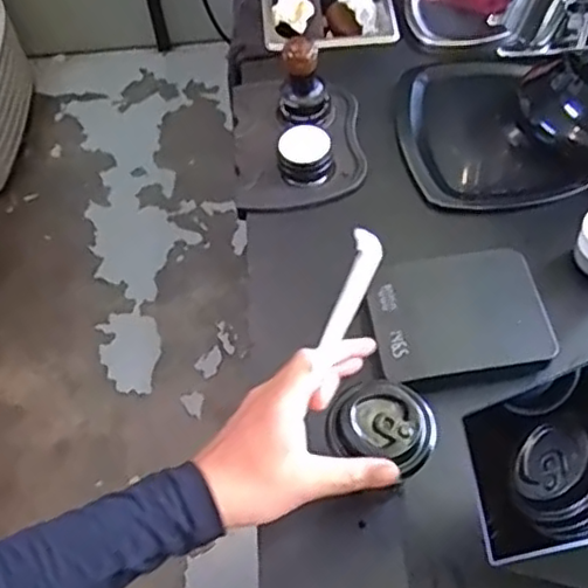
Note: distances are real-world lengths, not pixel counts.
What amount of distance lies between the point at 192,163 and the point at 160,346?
2.054 ft

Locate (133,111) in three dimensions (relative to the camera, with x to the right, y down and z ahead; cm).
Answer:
(-52.8, -60.1, 239.2)

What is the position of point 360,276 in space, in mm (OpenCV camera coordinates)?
(42, -11, 457)

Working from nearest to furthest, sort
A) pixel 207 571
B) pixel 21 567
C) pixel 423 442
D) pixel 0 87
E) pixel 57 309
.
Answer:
pixel 21 567
pixel 423 442
pixel 207 571
pixel 57 309
pixel 0 87

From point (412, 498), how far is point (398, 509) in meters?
0.016

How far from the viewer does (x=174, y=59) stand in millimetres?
2473

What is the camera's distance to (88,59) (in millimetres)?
2496

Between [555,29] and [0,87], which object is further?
[0,87]

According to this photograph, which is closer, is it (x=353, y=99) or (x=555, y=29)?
(x=555, y=29)

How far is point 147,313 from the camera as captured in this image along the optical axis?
1.901m

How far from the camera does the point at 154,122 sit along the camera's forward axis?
92.72 inches

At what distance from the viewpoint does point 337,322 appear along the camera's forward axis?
1.574ft

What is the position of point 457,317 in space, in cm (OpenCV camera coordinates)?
(15.9, 2.3, 70.2)

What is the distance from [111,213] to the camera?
6.940 ft

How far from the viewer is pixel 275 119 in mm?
900

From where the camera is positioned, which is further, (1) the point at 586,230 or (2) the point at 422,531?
(1) the point at 586,230

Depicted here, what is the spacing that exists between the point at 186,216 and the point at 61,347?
519 millimetres

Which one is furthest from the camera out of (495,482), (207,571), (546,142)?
(207,571)

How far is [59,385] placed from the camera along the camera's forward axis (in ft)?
5.781

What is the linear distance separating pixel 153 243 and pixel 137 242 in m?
0.048

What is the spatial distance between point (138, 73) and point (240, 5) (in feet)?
5.047

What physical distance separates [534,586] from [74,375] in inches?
56.00

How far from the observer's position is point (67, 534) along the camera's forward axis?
0.433 metres
